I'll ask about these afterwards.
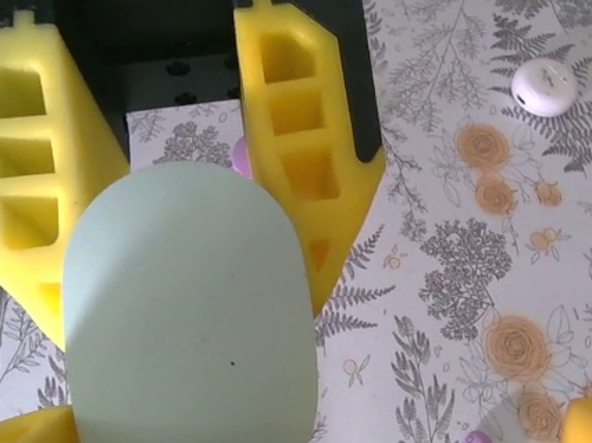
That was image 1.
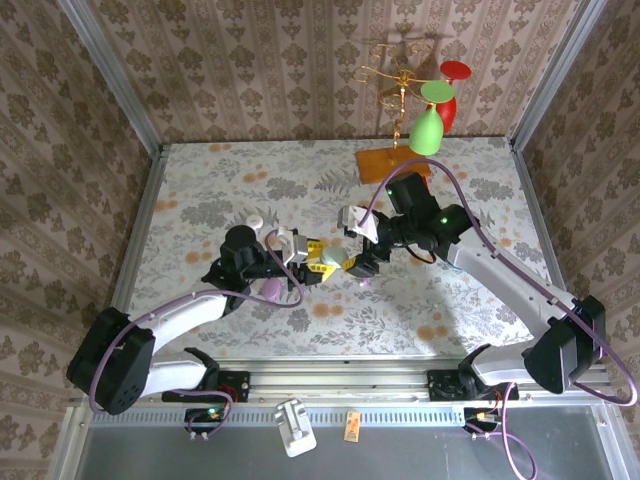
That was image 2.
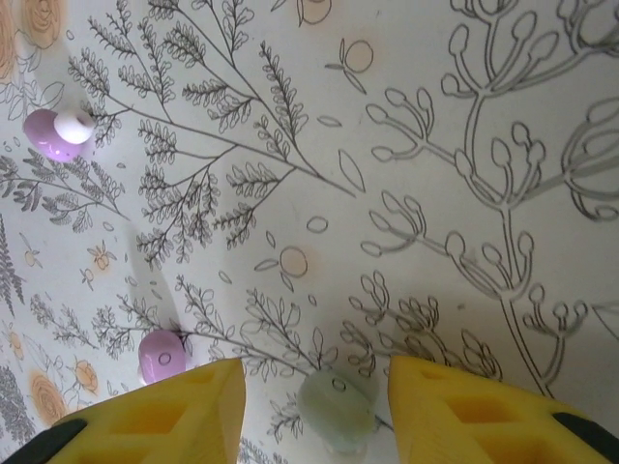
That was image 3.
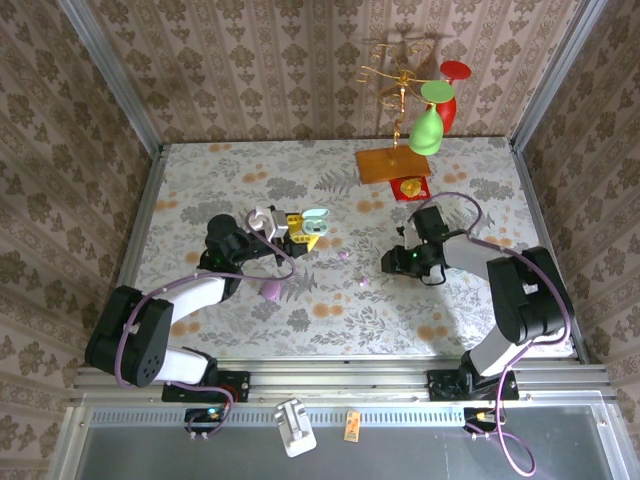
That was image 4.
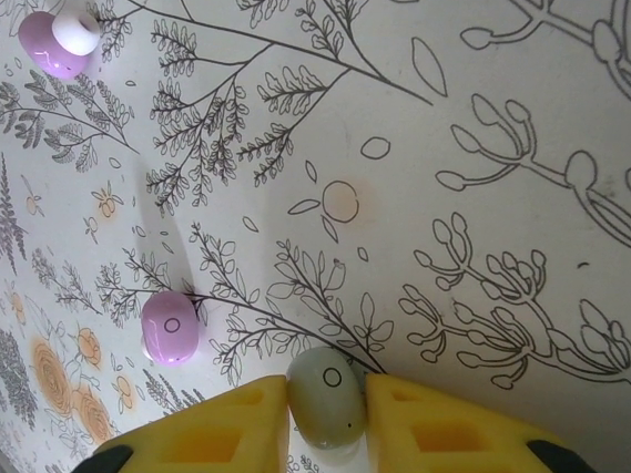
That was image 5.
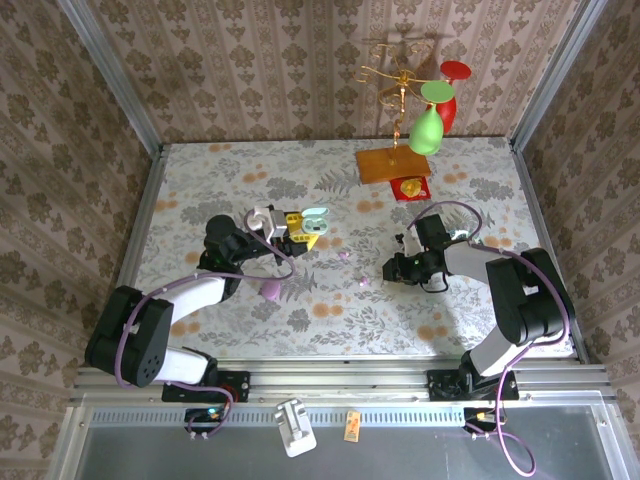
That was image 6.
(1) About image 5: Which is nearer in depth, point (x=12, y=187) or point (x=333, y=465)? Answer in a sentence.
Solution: Of point (x=12, y=187) and point (x=333, y=465), the one in front from the camera's view is point (x=333, y=465).
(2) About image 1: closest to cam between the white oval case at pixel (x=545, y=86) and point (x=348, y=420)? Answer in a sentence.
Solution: Checking the white oval case at pixel (x=545, y=86) against point (x=348, y=420), the one with less depth is point (x=348, y=420).
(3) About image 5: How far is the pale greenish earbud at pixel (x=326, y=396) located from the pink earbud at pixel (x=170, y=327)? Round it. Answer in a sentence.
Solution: Measured in 3D, the distance from the pale greenish earbud at pixel (x=326, y=396) to the pink earbud at pixel (x=170, y=327) is 5 centimetres.
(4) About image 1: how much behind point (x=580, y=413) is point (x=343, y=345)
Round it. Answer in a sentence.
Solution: The difference in camera distance, point (x=343, y=345) minus point (x=580, y=413), is 24 centimetres.
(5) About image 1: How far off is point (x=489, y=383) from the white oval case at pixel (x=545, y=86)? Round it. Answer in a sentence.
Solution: Going straight from the white oval case at pixel (x=545, y=86) to point (x=489, y=383) covers 22 centimetres.
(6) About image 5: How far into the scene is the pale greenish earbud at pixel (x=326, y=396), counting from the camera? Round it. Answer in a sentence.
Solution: The image puts the pale greenish earbud at pixel (x=326, y=396) at a depth of 9 centimetres.
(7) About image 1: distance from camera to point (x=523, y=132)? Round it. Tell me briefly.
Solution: Point (x=523, y=132) lies at roughly 40 centimetres from the camera.
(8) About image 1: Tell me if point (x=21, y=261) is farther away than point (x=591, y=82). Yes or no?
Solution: no
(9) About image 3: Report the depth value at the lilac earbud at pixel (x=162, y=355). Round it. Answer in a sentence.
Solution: Relative to the camera, the lilac earbud at pixel (x=162, y=355) sits at a depth of 13 centimetres.
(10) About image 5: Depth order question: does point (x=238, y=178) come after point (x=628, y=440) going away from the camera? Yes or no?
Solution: yes
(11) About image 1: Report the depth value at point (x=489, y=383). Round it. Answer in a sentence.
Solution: Relative to the camera, point (x=489, y=383) sits at a depth of 32 centimetres.
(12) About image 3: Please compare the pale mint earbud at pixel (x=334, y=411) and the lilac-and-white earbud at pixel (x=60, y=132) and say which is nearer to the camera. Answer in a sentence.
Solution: Of the pale mint earbud at pixel (x=334, y=411) and the lilac-and-white earbud at pixel (x=60, y=132), the lower depth value goes to the pale mint earbud.
